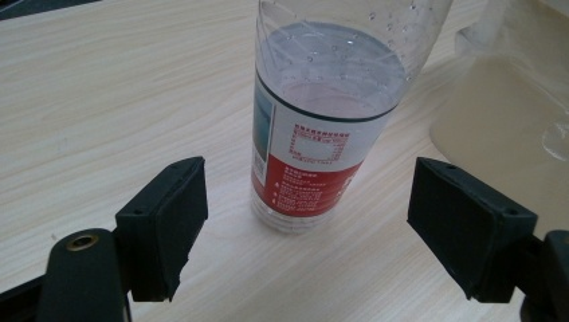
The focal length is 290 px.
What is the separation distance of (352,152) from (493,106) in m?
0.145

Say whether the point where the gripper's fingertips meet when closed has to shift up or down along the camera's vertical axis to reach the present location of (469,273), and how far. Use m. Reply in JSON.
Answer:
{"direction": "down", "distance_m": 0.021}

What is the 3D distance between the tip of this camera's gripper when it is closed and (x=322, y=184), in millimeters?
36

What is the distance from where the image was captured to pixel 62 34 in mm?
321

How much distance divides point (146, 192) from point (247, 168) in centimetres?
16.4

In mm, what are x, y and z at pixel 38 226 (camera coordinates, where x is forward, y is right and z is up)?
(199, -170, -45)

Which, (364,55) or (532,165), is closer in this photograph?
(364,55)

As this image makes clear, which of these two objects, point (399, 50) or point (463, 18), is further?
point (463, 18)

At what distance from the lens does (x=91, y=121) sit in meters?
0.255

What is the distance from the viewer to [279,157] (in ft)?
0.450

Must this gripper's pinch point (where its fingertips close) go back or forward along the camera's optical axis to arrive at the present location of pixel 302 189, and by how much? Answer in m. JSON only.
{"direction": "forward", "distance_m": 0.038}

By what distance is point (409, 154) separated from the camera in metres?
0.260

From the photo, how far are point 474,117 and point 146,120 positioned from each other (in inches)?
10.70

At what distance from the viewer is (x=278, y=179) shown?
0.152 meters

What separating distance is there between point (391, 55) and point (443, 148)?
195mm

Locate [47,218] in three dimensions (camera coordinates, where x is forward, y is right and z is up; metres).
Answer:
(0.203, -0.167, -0.040)

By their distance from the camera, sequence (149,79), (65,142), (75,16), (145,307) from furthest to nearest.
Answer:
(75,16)
(149,79)
(65,142)
(145,307)

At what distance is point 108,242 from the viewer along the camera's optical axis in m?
0.063

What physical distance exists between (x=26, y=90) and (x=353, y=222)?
317mm

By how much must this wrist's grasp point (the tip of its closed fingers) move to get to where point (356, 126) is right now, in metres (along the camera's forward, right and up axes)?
(0.001, 0.019, 0.021)

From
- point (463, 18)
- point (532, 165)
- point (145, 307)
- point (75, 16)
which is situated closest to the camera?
point (145, 307)

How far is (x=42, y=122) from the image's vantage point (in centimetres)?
25.0

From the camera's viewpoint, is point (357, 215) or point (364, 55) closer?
point (364, 55)

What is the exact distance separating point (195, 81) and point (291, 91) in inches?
8.47

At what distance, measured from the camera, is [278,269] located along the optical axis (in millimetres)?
196

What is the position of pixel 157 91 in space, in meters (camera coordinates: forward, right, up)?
(0.281, -0.123, 0.067)

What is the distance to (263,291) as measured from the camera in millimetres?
187
